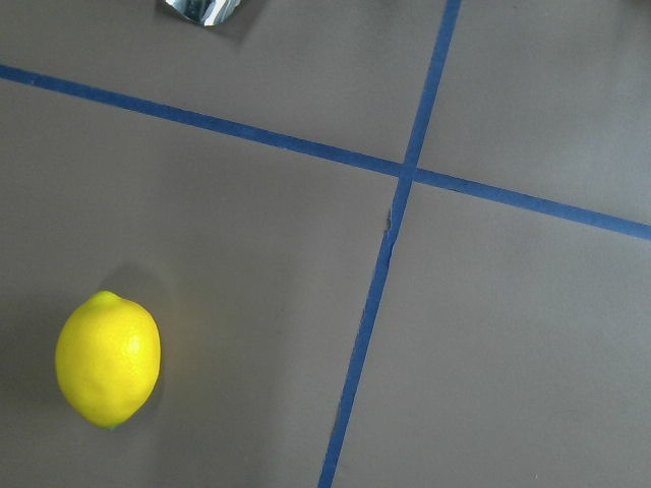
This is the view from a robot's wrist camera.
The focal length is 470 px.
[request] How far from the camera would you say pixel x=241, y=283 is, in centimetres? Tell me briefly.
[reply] The camera sees pixel x=241, y=283 at a depth of 35.0 centimetres.
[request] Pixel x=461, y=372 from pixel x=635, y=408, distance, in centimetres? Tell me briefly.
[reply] The distance separating pixel x=461, y=372 and pixel x=635, y=408 is roughly 13.1 centimetres.
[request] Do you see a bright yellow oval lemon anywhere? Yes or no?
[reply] Yes.
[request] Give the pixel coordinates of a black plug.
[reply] I can't tell, because I don't see any black plug.
